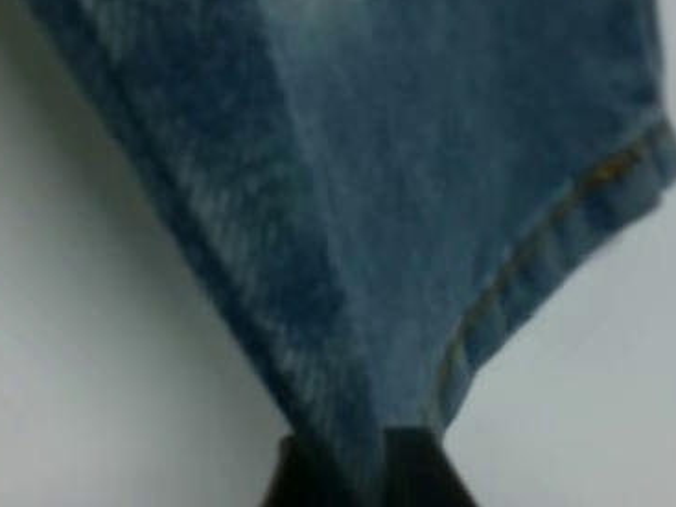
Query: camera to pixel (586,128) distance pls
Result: 0.253 meters
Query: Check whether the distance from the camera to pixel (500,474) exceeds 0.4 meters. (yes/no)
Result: no
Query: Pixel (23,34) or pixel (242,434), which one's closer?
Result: pixel (23,34)
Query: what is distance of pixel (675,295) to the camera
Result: 0.274 meters
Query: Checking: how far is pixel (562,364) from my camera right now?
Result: 0.274 meters
